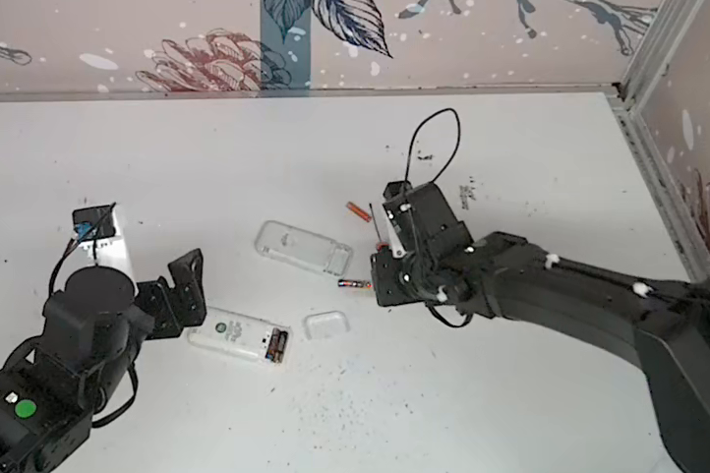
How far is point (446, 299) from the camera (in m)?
0.691
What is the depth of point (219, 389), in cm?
91.2
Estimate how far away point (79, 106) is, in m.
1.235
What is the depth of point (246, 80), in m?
1.261
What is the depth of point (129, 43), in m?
1.211
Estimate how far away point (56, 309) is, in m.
0.559
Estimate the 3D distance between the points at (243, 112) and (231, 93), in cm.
4.0
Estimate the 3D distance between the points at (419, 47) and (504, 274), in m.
0.643
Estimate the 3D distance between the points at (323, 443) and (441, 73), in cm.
67.4
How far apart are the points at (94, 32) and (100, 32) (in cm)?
1.0
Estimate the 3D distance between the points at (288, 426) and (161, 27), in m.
0.650
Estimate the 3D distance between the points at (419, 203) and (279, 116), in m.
0.557
